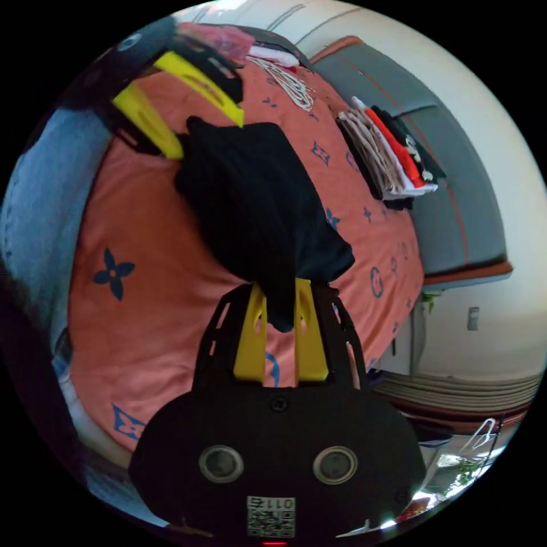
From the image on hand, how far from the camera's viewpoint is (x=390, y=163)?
1.176ft

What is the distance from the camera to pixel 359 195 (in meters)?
0.385

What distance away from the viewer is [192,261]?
0.537 ft

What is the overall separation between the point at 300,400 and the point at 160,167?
0.263 meters

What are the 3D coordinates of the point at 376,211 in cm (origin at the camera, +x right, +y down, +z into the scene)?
(33.1, -21.8, 43.2)

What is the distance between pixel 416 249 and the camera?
683mm

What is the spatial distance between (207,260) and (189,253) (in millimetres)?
22

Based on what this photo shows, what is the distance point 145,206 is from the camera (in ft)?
0.455

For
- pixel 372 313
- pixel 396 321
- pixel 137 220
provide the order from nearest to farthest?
pixel 137 220, pixel 372 313, pixel 396 321

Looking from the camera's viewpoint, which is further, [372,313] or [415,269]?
[415,269]

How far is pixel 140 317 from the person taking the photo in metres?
0.128

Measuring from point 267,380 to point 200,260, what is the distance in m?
0.175

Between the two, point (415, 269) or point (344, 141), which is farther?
point (415, 269)

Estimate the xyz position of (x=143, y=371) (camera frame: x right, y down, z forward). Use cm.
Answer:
(-14.0, 9.9, 11.9)

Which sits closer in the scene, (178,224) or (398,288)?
(178,224)

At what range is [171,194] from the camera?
6.11 inches

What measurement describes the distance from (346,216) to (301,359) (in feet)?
1.156

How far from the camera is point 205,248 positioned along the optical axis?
0.172m

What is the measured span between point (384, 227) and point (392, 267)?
13.7cm

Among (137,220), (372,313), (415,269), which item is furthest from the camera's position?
(415,269)

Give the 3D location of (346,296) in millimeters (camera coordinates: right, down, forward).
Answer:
(138, 35, 286)

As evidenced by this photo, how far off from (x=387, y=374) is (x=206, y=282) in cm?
149.5

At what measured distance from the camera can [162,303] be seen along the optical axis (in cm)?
14.2
